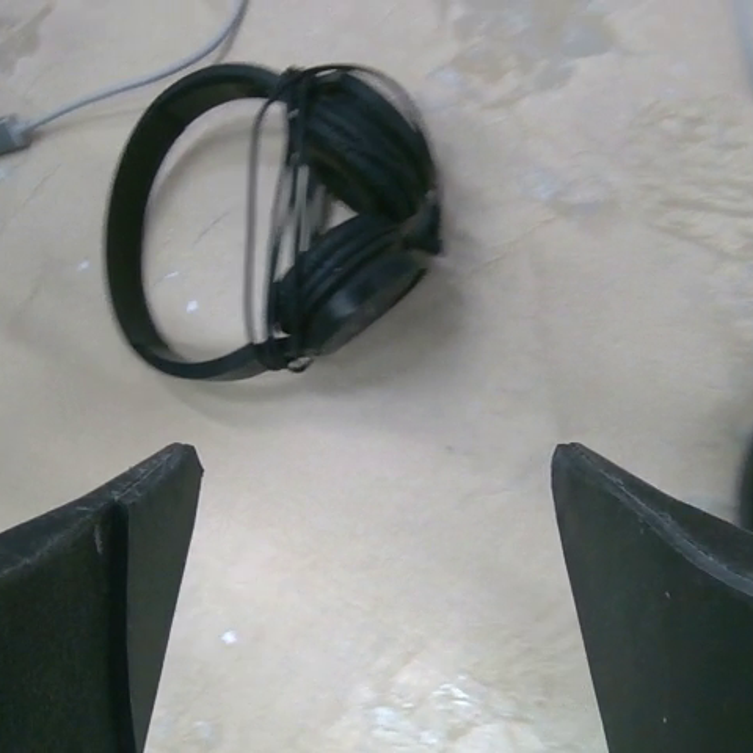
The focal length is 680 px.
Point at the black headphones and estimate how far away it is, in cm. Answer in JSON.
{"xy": [356, 145], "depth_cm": 27.8}
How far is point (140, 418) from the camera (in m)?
0.351
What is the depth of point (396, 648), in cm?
30.8
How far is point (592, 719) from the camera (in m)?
0.286
